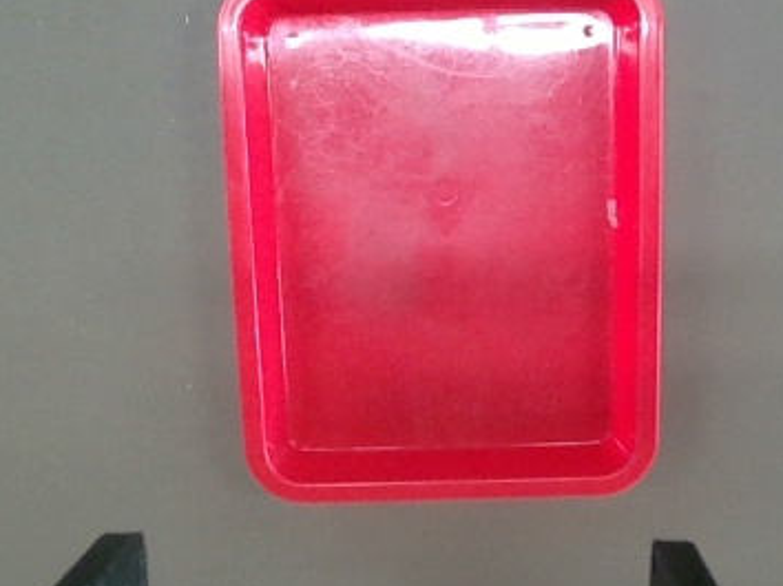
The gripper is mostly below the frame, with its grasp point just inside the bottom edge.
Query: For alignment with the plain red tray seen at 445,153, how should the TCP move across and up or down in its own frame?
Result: right: 0.003 metres; up: 0.074 metres
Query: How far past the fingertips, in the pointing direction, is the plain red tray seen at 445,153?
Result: 0.394 metres
